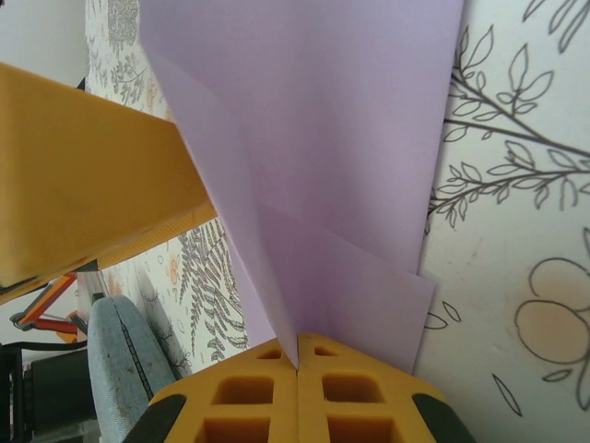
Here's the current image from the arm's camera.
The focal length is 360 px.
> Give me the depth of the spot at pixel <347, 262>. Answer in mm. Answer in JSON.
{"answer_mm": 84}
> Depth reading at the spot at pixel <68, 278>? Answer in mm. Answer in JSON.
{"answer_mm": 598}
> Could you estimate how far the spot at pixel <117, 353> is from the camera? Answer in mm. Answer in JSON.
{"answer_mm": 199}
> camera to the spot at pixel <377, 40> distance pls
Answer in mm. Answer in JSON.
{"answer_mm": 73}
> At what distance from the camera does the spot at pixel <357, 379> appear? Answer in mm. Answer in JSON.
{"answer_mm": 72}
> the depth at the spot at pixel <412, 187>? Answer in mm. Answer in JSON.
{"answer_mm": 72}
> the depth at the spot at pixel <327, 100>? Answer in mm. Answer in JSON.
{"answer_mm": 81}
